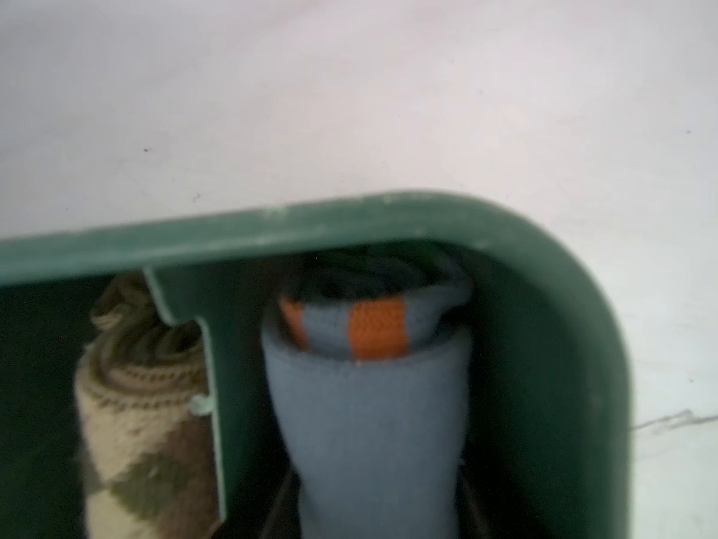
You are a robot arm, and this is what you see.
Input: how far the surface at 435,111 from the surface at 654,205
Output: 4 inches
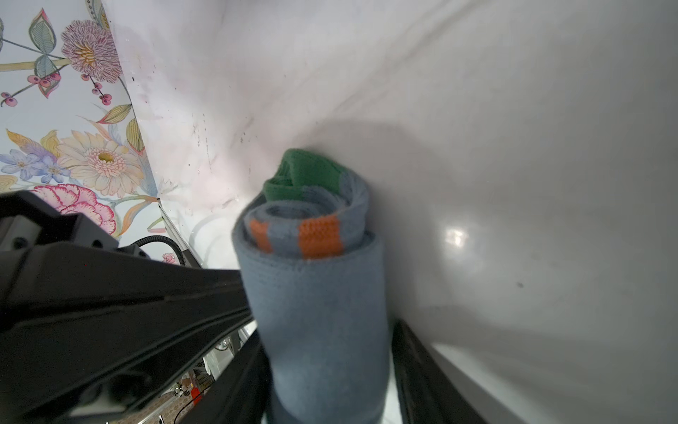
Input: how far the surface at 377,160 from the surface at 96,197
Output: 26 inches
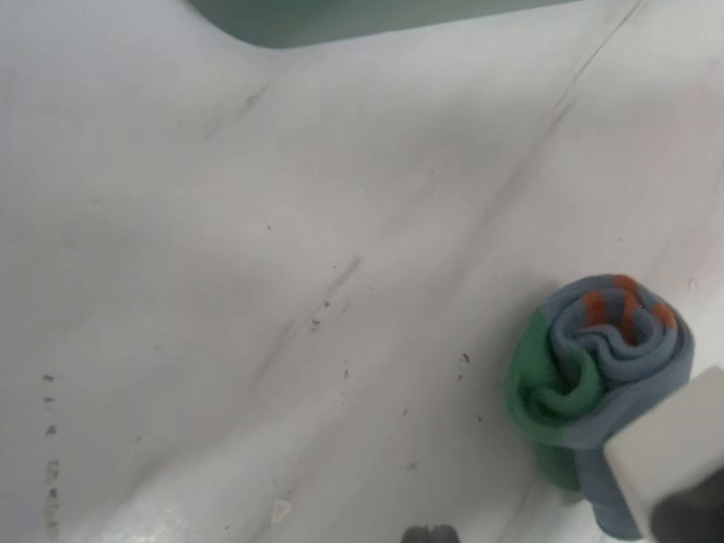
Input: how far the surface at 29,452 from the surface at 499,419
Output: 6 inches
